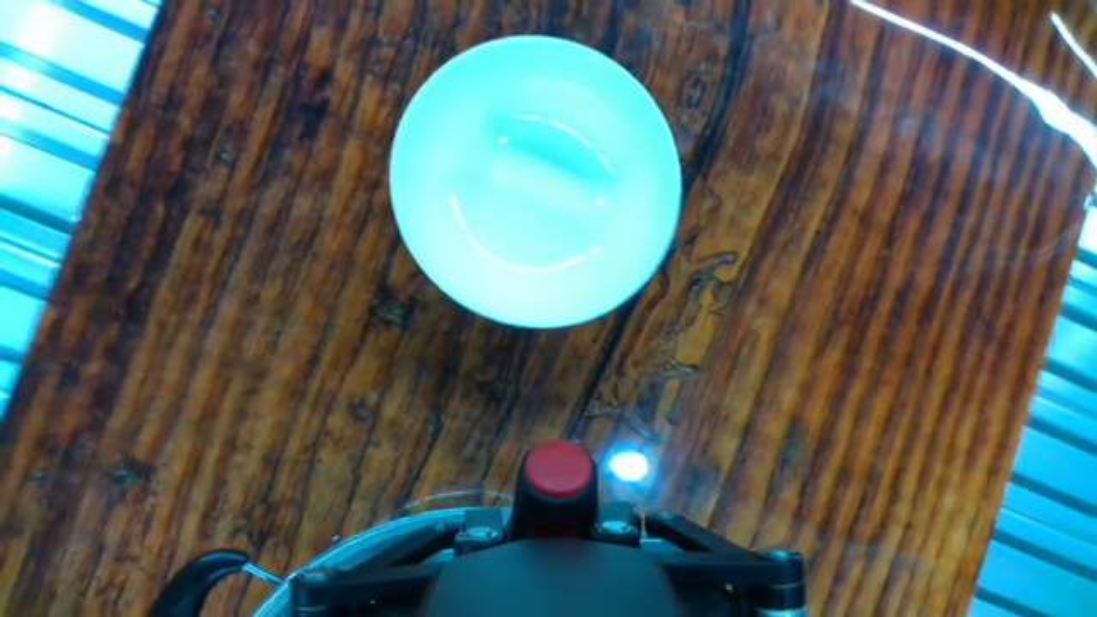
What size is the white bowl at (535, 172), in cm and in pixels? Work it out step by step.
True size ≈ 15.6 cm
Edge pixels: (536, 36), (536, 326)
Size in the image = 326 - 36 = 290 px
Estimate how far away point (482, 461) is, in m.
0.48
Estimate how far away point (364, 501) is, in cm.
47.0
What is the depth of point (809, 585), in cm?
50.7
